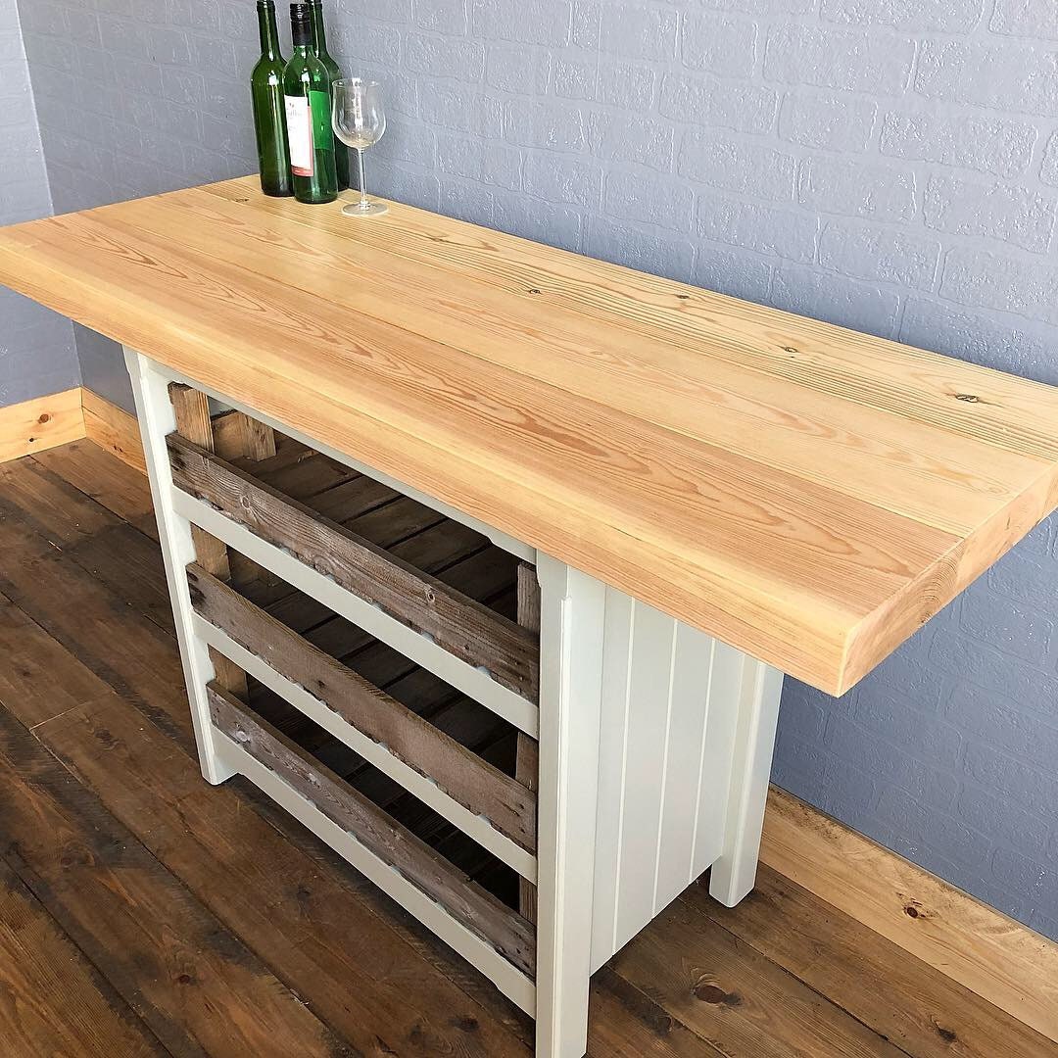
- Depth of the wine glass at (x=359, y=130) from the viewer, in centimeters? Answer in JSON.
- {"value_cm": 280.9}
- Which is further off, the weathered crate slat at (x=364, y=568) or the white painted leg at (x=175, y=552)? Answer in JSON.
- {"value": "white painted leg"}
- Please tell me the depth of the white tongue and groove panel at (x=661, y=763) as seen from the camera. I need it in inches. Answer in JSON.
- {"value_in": 97.3}
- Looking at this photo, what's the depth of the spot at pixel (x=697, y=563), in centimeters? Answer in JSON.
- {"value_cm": 191.1}
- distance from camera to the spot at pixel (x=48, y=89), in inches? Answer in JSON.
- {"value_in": 150.9}
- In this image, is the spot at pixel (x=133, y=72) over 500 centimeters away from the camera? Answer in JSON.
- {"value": false}
